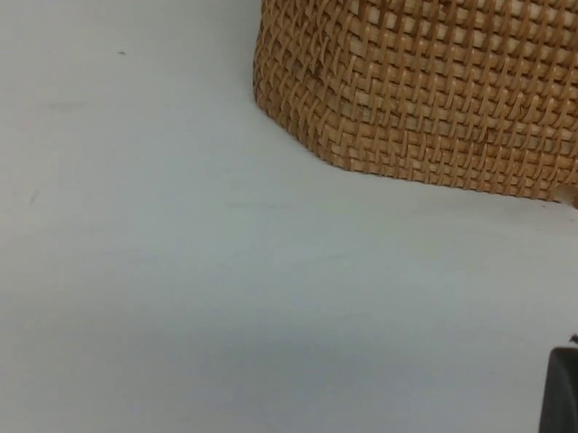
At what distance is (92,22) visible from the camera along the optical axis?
1.169 ft

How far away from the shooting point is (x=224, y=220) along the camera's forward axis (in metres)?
0.27

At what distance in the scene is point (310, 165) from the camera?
0.30 meters

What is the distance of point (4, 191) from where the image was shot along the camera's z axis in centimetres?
26.7

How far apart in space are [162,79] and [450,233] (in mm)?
159

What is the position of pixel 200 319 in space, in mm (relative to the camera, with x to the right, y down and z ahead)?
(-31, 37, 237)

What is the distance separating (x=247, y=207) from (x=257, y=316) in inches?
2.20

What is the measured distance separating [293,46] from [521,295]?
0.473 ft

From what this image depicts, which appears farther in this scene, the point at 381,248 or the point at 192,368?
the point at 381,248

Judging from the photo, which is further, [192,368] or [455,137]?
[455,137]

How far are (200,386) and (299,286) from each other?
0.06m

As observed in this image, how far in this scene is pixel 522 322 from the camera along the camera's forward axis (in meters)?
0.26

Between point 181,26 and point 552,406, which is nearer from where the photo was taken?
point 552,406

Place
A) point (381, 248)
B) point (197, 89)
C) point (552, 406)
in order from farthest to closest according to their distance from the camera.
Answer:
1. point (197, 89)
2. point (381, 248)
3. point (552, 406)

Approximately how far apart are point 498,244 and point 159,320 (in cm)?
15.0

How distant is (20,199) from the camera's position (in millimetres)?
265

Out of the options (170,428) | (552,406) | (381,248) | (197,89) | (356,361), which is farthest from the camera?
(197,89)

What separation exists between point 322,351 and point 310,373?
0.034ft

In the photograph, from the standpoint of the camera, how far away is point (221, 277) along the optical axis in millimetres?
252

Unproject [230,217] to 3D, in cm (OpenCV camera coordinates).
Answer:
(-2.4, 0.1, 27.4)

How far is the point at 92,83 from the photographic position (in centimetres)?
32.1

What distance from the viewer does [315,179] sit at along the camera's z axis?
298 mm

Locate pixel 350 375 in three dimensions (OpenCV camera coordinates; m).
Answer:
(0.022, 0.056, 0.230)
